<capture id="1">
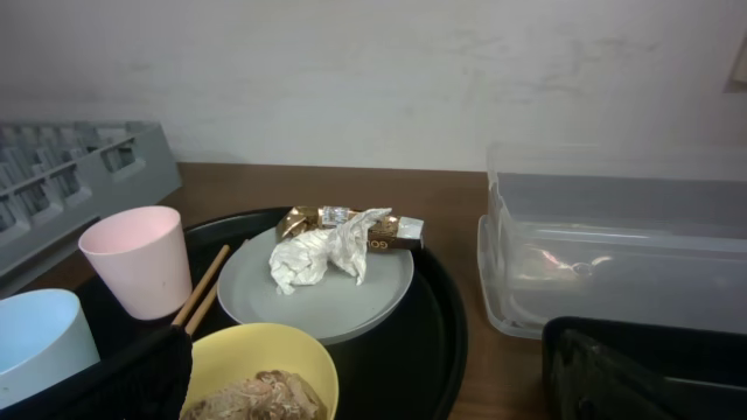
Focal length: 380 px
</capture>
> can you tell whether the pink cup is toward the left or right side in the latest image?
left
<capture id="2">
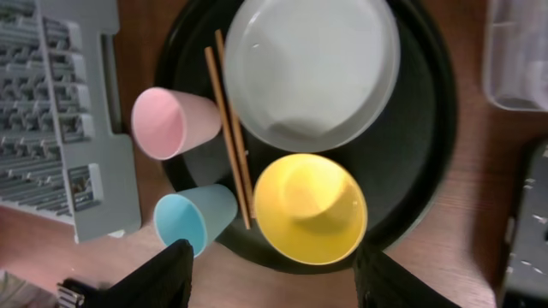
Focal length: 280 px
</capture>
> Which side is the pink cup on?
left
